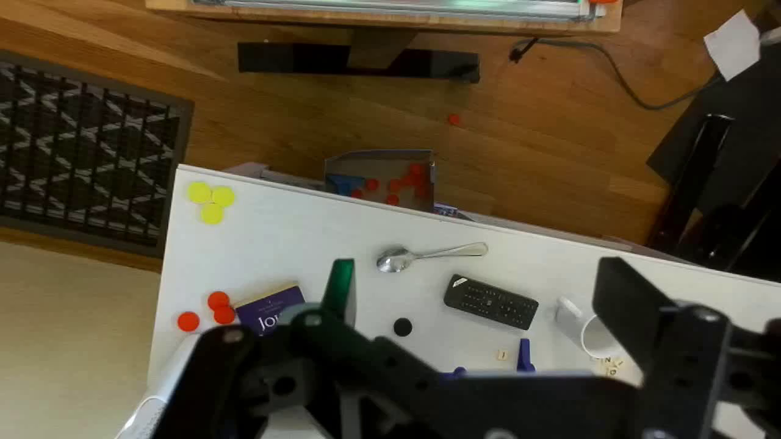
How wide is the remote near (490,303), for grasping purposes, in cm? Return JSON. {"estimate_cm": 5.4}
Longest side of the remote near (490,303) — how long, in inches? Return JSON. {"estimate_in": 6.1}
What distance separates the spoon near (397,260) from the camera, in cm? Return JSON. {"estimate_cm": 71.8}
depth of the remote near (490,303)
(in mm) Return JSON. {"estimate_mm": 754}
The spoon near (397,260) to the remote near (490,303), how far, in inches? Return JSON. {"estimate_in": 7.0}
